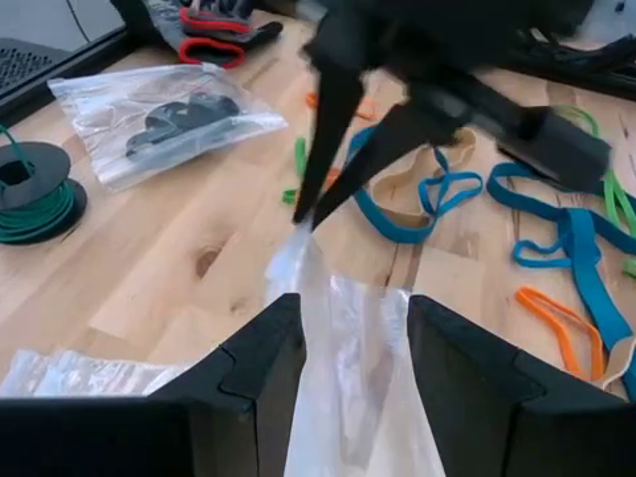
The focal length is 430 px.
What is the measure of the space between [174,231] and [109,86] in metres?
0.175

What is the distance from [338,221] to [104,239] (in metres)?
0.166

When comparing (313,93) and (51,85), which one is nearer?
(51,85)

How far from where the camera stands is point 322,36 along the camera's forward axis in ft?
0.532

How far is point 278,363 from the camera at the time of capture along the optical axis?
74 millimetres

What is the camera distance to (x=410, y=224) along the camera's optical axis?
0.327 metres

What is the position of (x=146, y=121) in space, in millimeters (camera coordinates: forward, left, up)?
(355, 142, 97)

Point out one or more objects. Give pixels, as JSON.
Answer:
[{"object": "green wire spool", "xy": [16, 192]}]

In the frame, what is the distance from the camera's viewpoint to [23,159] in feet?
0.940

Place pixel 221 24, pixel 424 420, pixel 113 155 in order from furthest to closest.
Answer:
pixel 221 24, pixel 113 155, pixel 424 420

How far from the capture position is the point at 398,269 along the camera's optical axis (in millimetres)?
301

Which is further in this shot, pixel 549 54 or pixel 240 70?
pixel 549 54

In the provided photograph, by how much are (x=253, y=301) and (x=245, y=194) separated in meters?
0.102

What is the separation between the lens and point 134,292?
26.7 centimetres

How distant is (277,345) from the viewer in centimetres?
7.6

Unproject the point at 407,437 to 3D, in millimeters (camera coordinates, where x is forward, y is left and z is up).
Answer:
(222, -47, -104)

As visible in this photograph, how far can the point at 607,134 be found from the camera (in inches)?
18.15

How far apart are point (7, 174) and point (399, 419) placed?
0.293 metres
